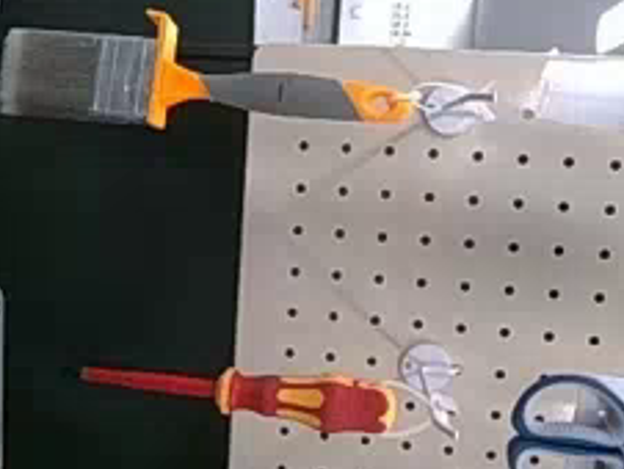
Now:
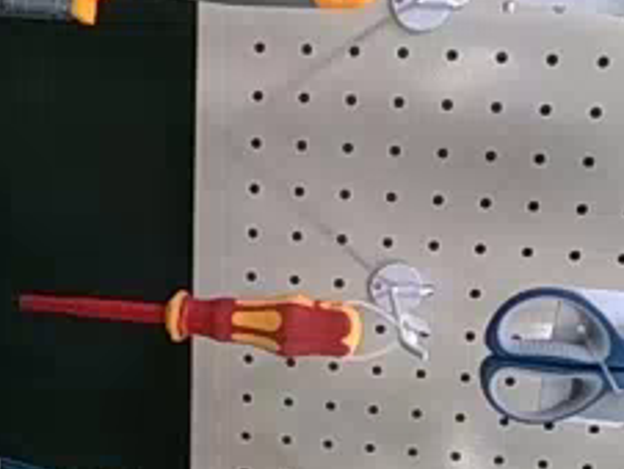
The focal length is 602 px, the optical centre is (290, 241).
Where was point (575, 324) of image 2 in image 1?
[596, 408]
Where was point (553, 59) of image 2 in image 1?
[570, 161]
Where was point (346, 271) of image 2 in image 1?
[378, 350]
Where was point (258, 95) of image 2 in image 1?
[301, 187]
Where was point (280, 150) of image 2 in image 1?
[320, 237]
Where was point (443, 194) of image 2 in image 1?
[469, 281]
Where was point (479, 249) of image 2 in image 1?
[503, 333]
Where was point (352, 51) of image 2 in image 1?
[387, 150]
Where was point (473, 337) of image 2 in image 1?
[498, 417]
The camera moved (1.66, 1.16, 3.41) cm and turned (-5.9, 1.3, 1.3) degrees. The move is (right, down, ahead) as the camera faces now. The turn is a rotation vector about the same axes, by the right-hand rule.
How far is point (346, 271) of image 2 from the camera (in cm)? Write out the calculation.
Match in image 1: (378, 350)
Lens distortion: small
With the camera's turn undone = (378, 350) rotated by (5.9, -1.3, -1.3) degrees = (365, 285)
Disparity in x = 365 − 346 = 19 px
Pixels from centre = 365 − 290 = 75 px
Depth = (focal length × move right − pixels from centre × move ahead) / disparity = (602 × 1.66 − 75 × 3.41) / 19 = (999.32 − 255.75) / 19 = 743.57 / 19 = 39.1 cm
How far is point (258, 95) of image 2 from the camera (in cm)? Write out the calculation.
Match in image 1: (301, 187)
Lens distortion: small
With the camera's turn undone = (301, 187) rotated by (5.9, -1.3, -1.3) degrees = (285, 124)
Disparity in y = 124 − 95 = 29 px
Pixels from centre = 124 − 241 = -117 px
Depth = (focal length × move down − pixels from centre × move ahead) / disparity = (602 × 1.16 − (-117) × 3.41) / 29 = (698.32 − (-398.97)) / 29 = 1097.29 / 29 = 37.8 cm
